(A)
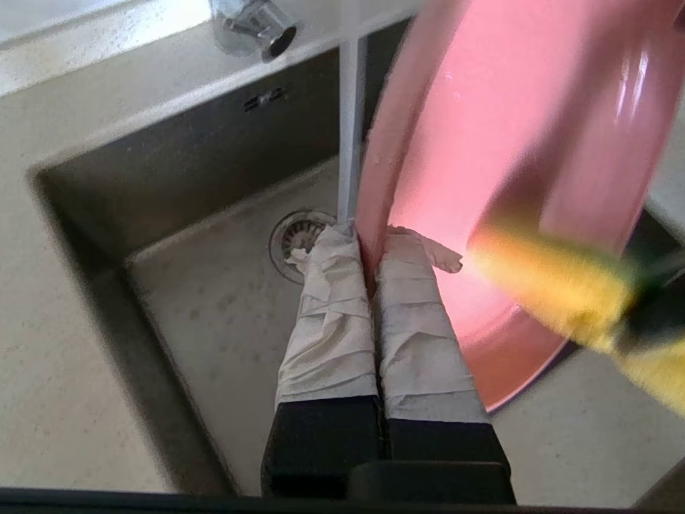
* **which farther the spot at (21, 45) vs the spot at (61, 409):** the spot at (21, 45)
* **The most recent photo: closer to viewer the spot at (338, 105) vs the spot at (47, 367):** the spot at (47, 367)
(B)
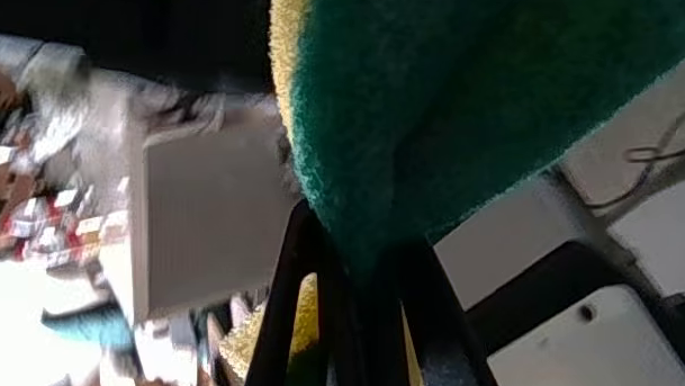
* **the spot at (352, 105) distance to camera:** 10 centimetres
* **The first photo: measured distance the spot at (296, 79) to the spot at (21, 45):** 27 centimetres
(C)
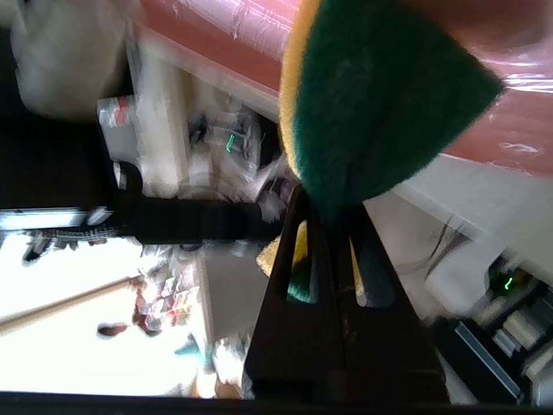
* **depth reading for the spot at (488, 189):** 28 centimetres
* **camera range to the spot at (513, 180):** 26 centimetres
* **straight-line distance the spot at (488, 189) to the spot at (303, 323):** 25 centimetres
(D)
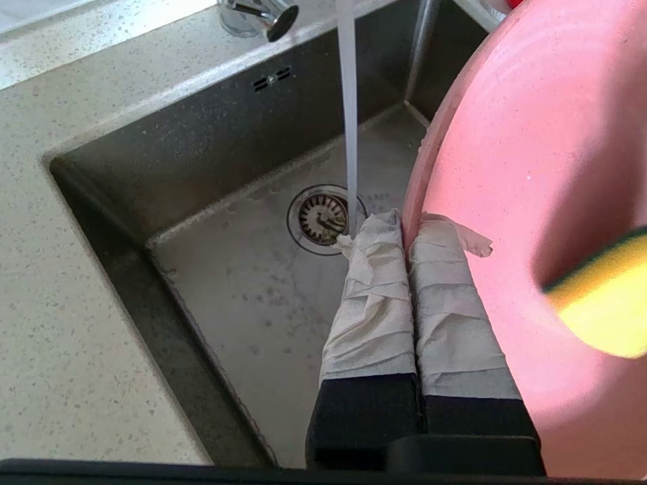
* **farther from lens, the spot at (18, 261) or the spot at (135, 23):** the spot at (135, 23)
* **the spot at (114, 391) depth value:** 34 centimetres
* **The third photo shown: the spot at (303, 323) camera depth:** 8 centimetres
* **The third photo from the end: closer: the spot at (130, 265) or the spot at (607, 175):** the spot at (607, 175)
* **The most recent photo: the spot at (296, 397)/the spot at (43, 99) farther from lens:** the spot at (296, 397)
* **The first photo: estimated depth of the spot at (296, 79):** 53 centimetres
